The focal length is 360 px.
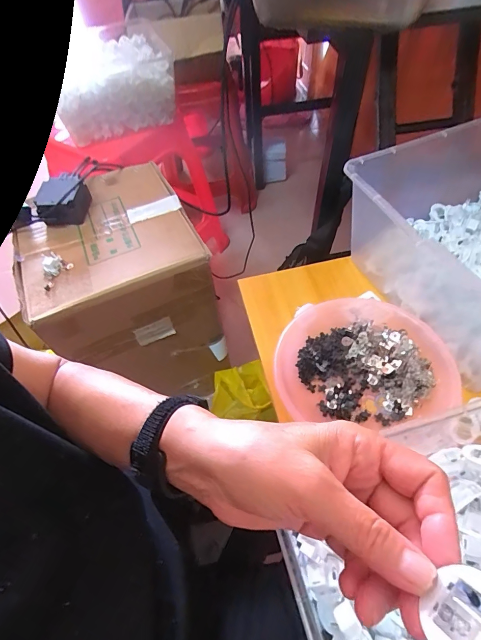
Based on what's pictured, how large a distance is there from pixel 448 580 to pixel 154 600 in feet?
0.771

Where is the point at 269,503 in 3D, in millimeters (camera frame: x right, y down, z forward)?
(14, 87, 168)

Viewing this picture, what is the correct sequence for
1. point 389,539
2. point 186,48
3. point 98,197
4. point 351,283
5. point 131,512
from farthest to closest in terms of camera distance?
point 186,48
point 98,197
point 351,283
point 131,512
point 389,539

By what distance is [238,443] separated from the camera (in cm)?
18.6

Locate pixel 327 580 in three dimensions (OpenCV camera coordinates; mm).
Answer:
(67, 201, 275)

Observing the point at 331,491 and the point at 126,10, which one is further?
the point at 126,10

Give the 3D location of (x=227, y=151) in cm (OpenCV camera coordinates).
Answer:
(-4.8, -62.3, 132.1)

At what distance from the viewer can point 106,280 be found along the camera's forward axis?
56.6 cm

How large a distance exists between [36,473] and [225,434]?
0.461 ft

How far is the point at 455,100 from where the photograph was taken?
67.9 cm

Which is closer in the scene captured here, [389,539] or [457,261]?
[389,539]

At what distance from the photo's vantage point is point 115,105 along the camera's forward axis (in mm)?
764

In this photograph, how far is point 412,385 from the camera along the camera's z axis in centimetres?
40.6

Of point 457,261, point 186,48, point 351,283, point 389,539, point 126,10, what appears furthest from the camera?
point 126,10

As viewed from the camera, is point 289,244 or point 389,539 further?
point 289,244

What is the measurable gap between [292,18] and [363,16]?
0.250 ft

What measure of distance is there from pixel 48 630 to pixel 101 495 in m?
0.081

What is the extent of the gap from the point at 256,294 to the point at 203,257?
0.447 feet

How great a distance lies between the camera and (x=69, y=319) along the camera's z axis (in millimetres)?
551

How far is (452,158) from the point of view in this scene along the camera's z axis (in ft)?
1.693

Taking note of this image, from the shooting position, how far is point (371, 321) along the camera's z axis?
0.450m

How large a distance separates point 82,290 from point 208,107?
774mm

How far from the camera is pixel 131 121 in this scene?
821 millimetres
